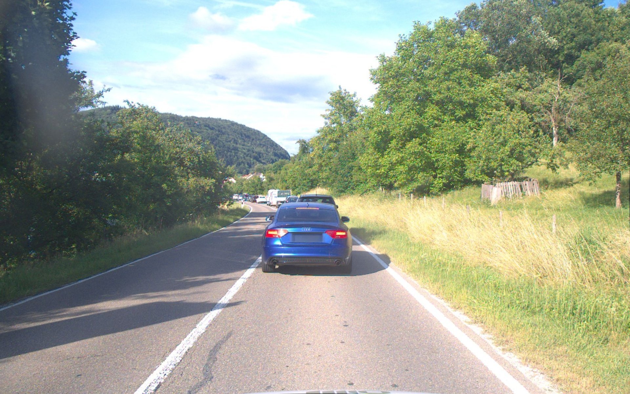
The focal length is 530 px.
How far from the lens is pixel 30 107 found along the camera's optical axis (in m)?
9.24

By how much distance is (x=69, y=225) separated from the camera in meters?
14.7

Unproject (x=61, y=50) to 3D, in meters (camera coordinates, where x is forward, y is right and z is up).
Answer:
(9.61, -4.69, 2.48)

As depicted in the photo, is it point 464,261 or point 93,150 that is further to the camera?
point 93,150

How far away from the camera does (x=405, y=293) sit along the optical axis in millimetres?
8613

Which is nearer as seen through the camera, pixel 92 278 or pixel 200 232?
pixel 92 278

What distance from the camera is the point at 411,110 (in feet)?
117

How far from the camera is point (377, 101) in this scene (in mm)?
38732

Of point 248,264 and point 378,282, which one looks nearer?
point 378,282

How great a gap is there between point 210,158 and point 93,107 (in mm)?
21230

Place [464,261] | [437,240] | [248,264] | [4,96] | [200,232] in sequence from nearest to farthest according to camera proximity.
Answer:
[4,96]
[464,261]
[248,264]
[437,240]
[200,232]

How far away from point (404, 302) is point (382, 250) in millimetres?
7547

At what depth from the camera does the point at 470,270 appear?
32.0 feet

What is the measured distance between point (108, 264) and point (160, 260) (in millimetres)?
1452

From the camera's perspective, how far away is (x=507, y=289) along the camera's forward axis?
800 centimetres

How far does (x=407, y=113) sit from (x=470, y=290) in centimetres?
2678

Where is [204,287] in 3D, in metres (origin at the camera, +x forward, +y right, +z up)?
(8.83, -1.92, -1.48)

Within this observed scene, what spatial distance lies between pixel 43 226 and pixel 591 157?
18351 millimetres

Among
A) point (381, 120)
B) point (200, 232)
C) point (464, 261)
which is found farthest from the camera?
point (381, 120)

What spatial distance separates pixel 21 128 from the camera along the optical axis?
921cm

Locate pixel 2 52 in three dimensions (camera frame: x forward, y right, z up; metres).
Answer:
(8.22, -4.93, 2.10)

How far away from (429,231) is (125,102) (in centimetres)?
2752

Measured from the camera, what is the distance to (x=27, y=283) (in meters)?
8.35
